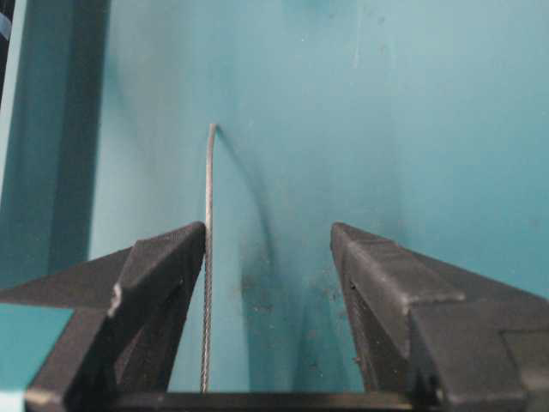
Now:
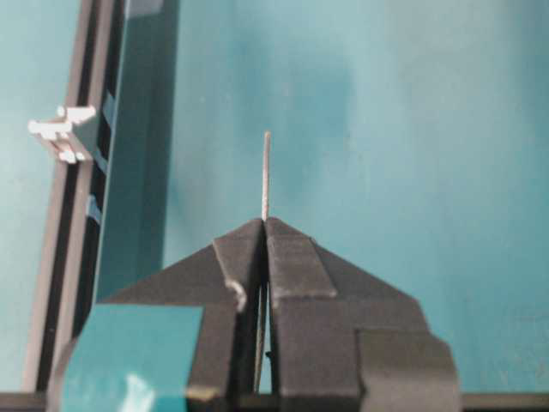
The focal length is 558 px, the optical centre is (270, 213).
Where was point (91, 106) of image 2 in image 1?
out of view
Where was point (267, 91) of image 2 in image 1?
out of view
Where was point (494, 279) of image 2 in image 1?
out of view
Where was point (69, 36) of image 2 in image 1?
out of view
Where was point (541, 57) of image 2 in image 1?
out of view
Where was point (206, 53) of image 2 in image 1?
out of view
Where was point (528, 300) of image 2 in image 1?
out of view
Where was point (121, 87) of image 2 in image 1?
out of view
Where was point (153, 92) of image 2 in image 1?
out of view
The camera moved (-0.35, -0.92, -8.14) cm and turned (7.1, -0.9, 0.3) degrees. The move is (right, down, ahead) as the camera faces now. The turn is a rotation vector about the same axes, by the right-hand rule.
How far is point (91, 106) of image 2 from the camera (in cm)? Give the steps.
In image 1: out of view, so can't triangulate
Depth by eye ~ 28.7 cm
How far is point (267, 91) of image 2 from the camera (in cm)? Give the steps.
In image 1: out of view, so can't triangulate
Depth by eye ~ 31.9 cm
